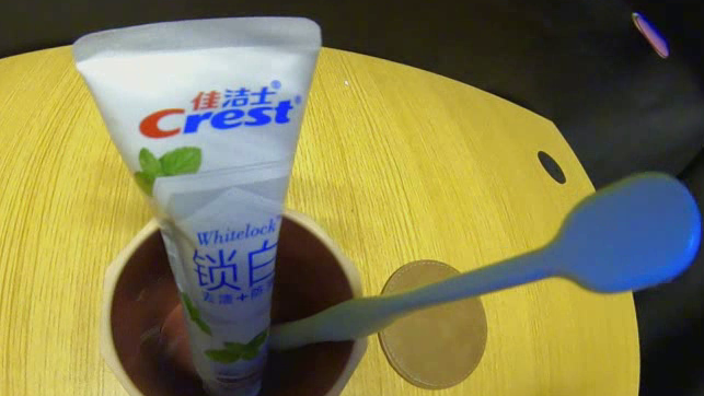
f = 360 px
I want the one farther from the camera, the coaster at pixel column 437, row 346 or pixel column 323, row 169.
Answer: Pixel column 323, row 169.
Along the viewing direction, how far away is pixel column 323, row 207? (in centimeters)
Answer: 25.3 centimeters.
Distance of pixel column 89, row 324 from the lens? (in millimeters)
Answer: 145 millimeters.
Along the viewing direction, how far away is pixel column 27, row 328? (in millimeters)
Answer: 125 millimeters.
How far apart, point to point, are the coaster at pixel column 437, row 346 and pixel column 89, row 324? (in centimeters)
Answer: 22.9 centimeters.
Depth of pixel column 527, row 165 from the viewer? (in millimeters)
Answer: 419 millimeters.
